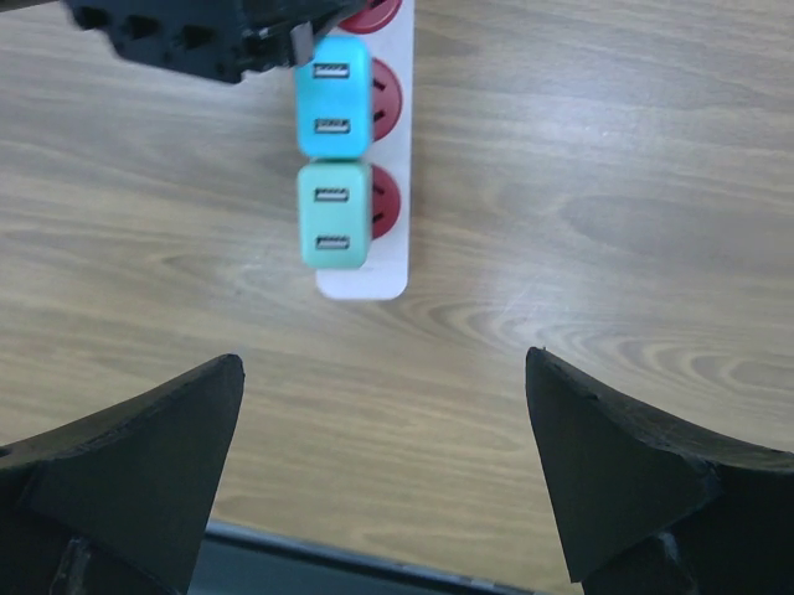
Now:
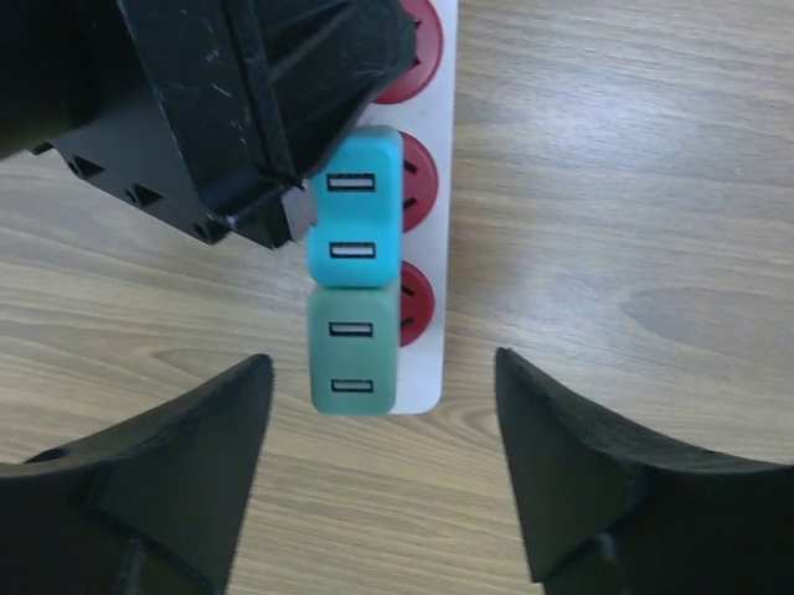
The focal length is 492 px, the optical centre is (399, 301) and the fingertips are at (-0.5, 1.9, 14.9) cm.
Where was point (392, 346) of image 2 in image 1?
[361, 211]
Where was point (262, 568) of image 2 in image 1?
[253, 459]
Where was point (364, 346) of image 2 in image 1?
[342, 209]
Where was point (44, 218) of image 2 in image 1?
[73, 137]
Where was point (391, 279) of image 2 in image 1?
[362, 154]
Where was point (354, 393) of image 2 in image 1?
[334, 250]
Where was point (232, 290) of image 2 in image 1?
[233, 202]
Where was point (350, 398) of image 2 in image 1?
[331, 254]
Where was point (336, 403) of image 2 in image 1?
[320, 259]
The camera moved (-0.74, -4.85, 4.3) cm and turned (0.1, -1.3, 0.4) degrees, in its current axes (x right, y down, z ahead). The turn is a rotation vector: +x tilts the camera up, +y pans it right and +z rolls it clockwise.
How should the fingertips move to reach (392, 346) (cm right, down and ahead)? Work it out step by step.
Match in image 1: (361, 211)
Lens distortion: small
Corrected for the turn = (361, 211) rotated by (-0.1, 1.3, -0.4) degrees = (372, 212)
Parallax in y = 212 - 346 = -134 px
Pixels from centre = 212 - 301 = -89 px
Depth = (focal length · move down - pixels from centre · move ahead) / parallax = (492 · (-4.85) - (-89) · 4.3) / (-134) = (-2386.2 - (-382.7)) / (-134) = -2003.5 / (-134) = 15.0 cm
Right of the camera = (x - centre x) · depth / focal length = (392 - 399) · 15.0 / 492 = -0.2 cm
Down from the camera = (y - centre y) · depth / focal length = (346 - 301) · 15.0 / 492 = 1.4 cm
Offset = (right, down, depth) - fingertips = (-0.2, 1.4, 15.0) - (-0.5, 1.9, 14.9) = (0.3, -0.5, 0.1) cm
Between the fingers? yes
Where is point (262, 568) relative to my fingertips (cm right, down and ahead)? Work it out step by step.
Match in image 1: (253, 459)
Lens distortion: small
Corrected for the turn = (253, 459) rotated by (-0.1, 1.3, -0.4) degrees = (266, 460)
Parallax in y = 460 - 568 = -108 px
Pixels from centre = 460 - 301 = 159 px
Depth = (focal length · move down - pixels from centre · move ahead) / parallax = (492 · (-4.85) - 159 · 4.3) / (-108) = (-2386.2 - 683.7) / (-108) = -3069.9 / (-108) = 28.4 cm
Right of the camera ≈ -8.0 cm
Down from the camera ≈ 15.6 cm
Offset = (right, down, depth) - fingertips = (-8.0, 15.6, 28.4) - (-0.5, 1.9, 14.9) = (-7.5, 13.7, 13.5) cm
Between the fingers? no
